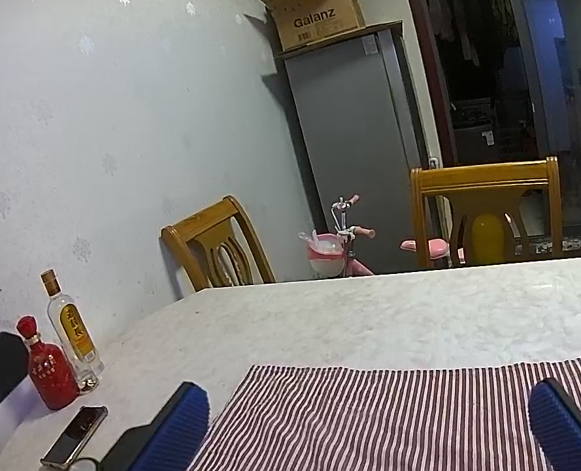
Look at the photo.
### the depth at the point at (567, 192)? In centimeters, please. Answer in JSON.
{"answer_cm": 233.8}

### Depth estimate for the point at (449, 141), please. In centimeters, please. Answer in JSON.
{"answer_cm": 246.1}

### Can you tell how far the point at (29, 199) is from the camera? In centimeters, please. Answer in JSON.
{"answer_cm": 82.9}

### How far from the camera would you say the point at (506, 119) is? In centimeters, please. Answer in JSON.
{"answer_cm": 236.1}

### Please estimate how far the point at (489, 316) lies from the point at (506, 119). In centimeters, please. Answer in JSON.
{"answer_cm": 228.5}

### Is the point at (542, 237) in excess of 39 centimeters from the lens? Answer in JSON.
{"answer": true}

